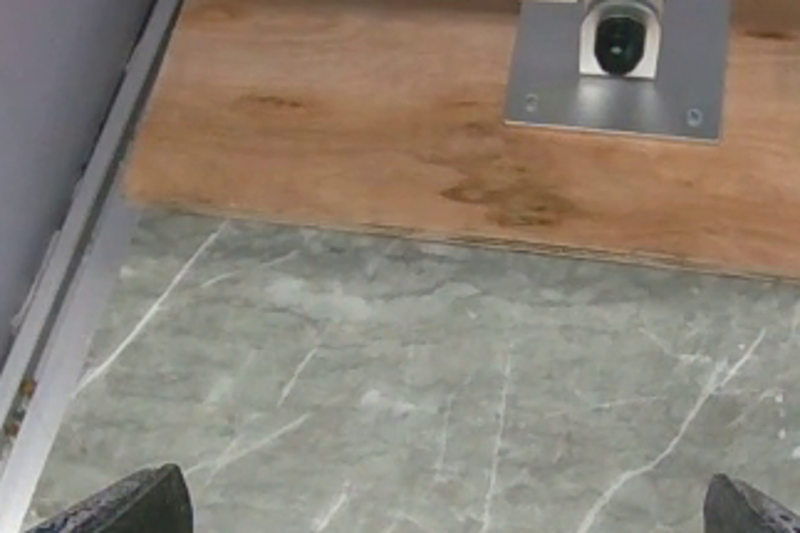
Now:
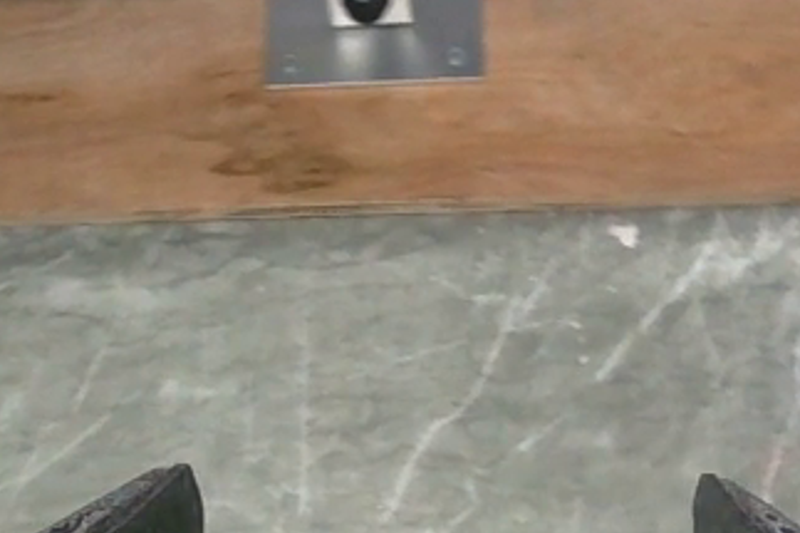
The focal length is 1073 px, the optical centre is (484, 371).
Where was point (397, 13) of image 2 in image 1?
[645, 68]
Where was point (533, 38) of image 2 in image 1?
[773, 109]
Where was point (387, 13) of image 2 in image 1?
[637, 67]
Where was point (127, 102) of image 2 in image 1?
[370, 119]
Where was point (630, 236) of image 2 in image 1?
out of view
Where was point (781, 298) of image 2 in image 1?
out of view
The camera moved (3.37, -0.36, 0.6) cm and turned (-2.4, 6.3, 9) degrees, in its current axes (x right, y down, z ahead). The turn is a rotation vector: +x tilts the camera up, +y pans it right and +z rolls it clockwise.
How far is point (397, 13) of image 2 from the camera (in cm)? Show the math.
In image 1: (645, 68)
Lens distortion: small
With the camera's turn undone = (645, 68) rotated by (2.4, -6.3, -9) degrees = (475, 9)
Shift in x = 475 - 397 = 78 px
Pixels from centre = 475 - 484 = -9 px
Depth = (focal length · move right - pixels from centre · move ahead) / shift = (1073 · 3.37 - (-9) · 0.6) / 78 = (3616.01 - (-5.4)) / 78 = 3621.41 / 78 = 46.4 cm
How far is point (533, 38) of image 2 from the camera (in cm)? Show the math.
In image 1: (773, 109)
Lens distortion: small
With the camera's turn undone = (773, 109) rotated by (2.4, -6.3, -9) degrees = (606, 34)
Shift in x = 606 - 533 = 73 px
Pixels from centre = 606 - 484 = 122 px
Depth = (focal length · move right - pixels from centre · move ahead) / shift = (1073 · 3.37 - 122 · 0.6) / 73 = (3616.01 - 73.2) / 73 = 3542.81 / 73 = 48.5 cm
